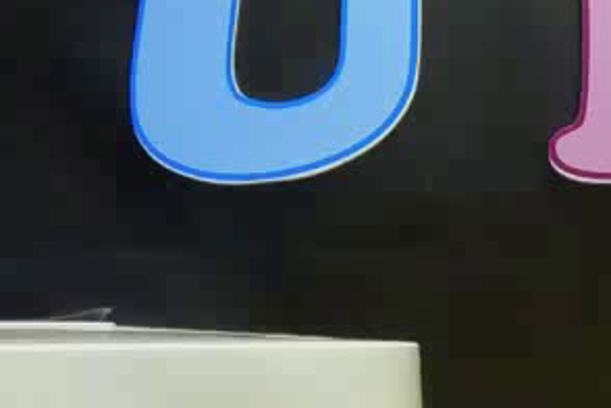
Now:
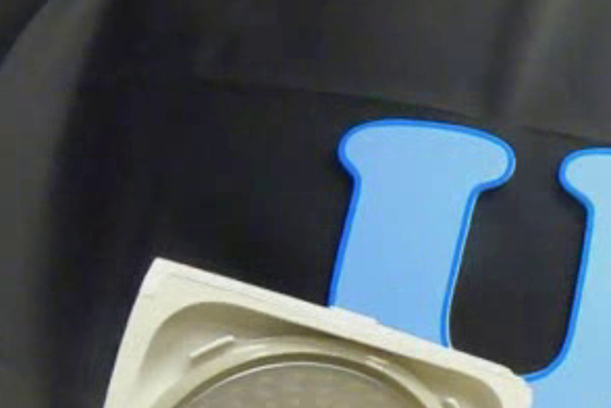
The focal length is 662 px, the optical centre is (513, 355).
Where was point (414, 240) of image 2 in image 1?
[195, 20]
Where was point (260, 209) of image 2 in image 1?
[70, 52]
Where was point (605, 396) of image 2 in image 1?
[388, 94]
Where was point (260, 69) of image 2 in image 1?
out of view
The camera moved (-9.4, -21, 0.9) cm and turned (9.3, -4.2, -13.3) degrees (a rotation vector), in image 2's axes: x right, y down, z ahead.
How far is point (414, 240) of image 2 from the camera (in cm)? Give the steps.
Same point in image 1: (195, 20)
Lens distortion: too large to triangulate
Depth by eye ≈ 57.5 cm
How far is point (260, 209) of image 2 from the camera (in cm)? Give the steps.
Same point in image 1: (70, 52)
Lens distortion: too large to triangulate
Depth by eye ≈ 59.5 cm
